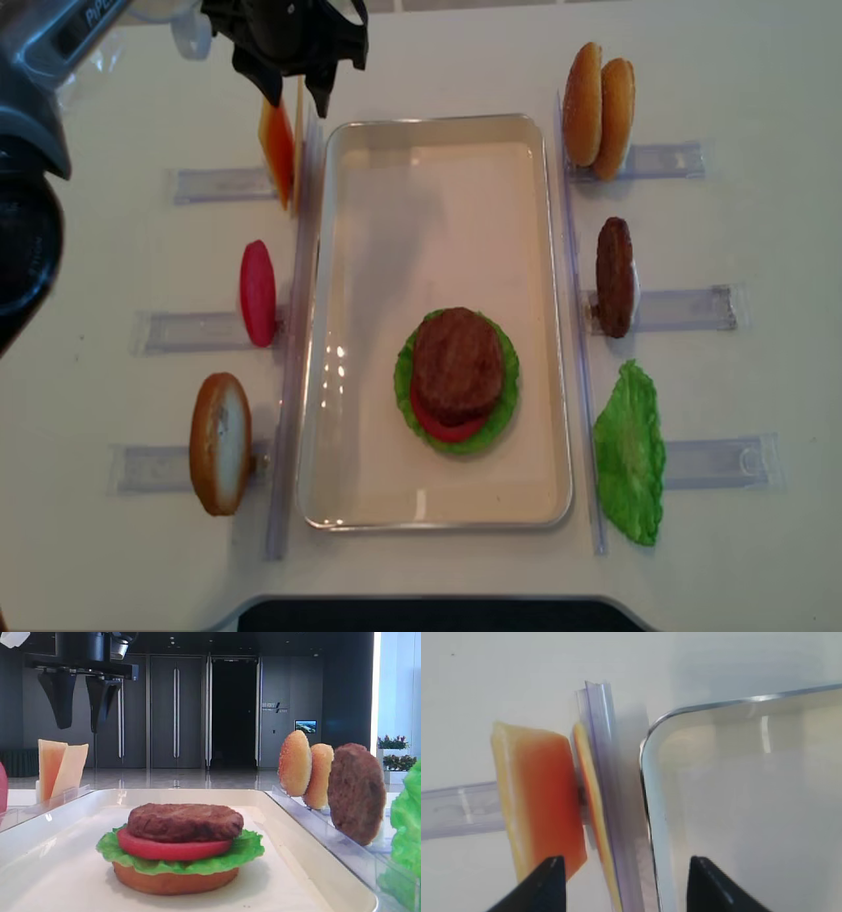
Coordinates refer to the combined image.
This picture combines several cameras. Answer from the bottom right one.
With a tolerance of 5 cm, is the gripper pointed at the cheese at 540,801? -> Yes.
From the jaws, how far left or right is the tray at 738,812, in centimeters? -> 7.3 cm to the right.
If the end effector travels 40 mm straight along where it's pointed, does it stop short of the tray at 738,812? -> Yes.
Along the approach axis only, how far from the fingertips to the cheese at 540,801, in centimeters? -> Roughly 4.7 cm.
